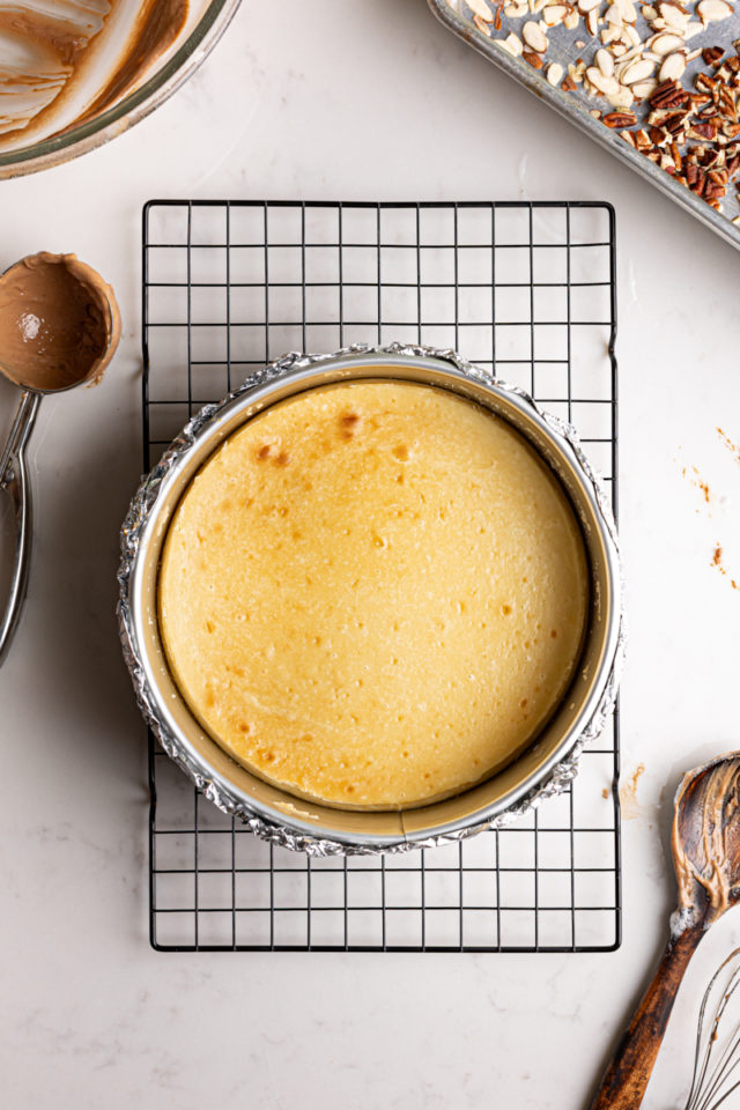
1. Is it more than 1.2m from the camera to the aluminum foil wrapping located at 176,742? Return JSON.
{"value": false}
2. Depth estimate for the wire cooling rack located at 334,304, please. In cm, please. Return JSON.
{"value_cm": 81.1}
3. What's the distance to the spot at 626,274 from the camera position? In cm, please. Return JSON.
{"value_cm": 82.3}
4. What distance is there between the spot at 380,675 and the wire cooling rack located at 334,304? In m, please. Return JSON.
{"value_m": 0.218}
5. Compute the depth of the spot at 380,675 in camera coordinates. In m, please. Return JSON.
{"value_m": 0.725}
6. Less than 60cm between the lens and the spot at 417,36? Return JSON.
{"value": false}
